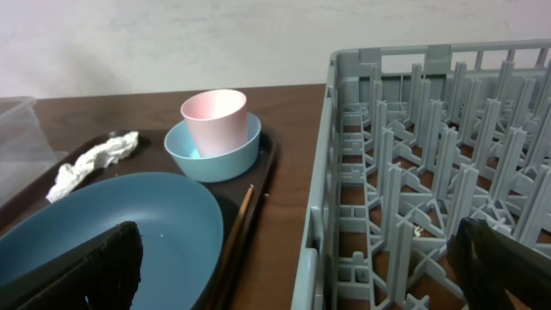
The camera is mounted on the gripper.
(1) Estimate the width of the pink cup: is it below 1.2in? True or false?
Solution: false
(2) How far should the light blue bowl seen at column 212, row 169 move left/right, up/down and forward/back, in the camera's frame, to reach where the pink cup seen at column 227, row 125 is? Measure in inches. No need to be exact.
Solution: 1 right, 2 up and 0 back
